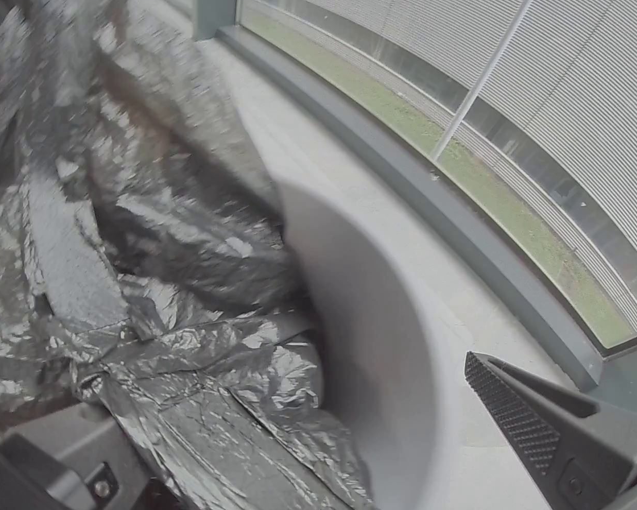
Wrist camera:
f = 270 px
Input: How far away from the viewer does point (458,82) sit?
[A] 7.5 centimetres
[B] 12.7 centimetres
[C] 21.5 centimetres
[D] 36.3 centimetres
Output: D
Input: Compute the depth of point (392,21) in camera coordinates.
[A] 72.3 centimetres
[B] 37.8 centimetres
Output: B
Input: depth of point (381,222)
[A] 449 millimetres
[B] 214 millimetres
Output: A
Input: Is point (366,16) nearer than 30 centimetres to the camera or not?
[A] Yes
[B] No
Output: B
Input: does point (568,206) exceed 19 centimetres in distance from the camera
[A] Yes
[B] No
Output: A
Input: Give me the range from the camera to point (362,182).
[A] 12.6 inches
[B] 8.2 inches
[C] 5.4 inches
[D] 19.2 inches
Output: D
